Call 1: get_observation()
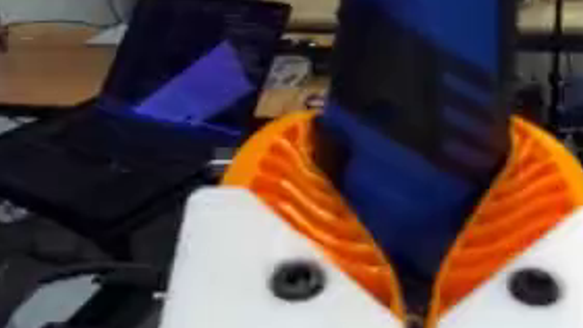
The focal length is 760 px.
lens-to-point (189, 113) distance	1101 mm
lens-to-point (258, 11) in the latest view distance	1081 mm
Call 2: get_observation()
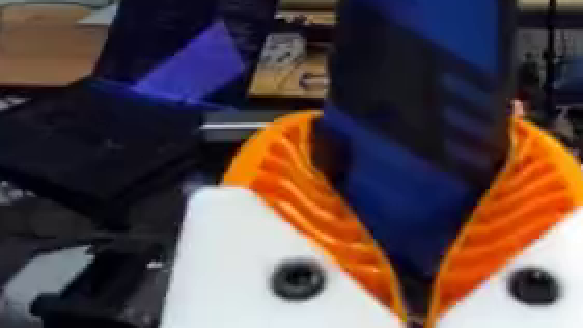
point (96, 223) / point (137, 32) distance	383 mm
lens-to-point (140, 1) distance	1162 mm
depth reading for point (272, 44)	1530 mm
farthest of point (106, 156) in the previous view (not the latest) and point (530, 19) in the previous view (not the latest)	point (530, 19) in the previous view (not the latest)
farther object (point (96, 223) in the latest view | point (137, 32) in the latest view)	point (137, 32) in the latest view
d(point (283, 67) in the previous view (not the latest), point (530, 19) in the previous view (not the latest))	713 mm
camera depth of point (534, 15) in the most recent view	1813 mm
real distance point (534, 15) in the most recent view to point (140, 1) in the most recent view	1063 mm
